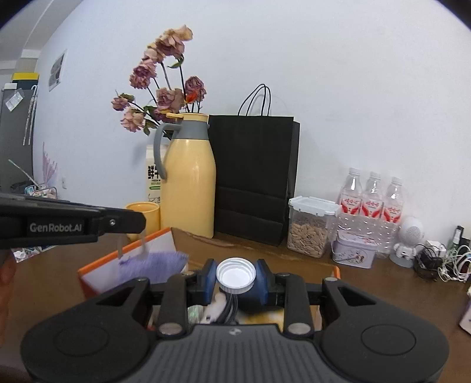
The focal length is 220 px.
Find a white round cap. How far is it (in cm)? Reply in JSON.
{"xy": [235, 275], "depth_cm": 14.0}
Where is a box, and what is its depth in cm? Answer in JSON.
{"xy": [97, 270], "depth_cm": 26.8}
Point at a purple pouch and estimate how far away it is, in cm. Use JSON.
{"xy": [153, 262], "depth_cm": 24.7}
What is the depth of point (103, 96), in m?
0.91
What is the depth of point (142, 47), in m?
0.74
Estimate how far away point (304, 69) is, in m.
0.52
